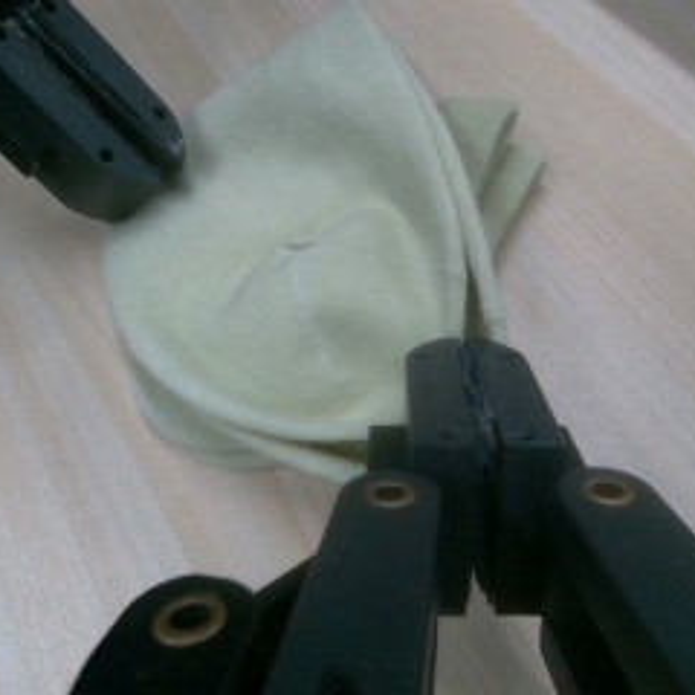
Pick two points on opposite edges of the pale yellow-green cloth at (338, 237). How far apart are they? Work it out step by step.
Real size ≈ 7.9 cm
Endpoints: (196, 446), (431, 102)
Size in pixels = √((431 - 196)² + (446 - 102)²) = 417 px
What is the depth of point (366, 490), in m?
0.068
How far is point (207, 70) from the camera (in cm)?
18.1
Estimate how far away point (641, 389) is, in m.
0.122
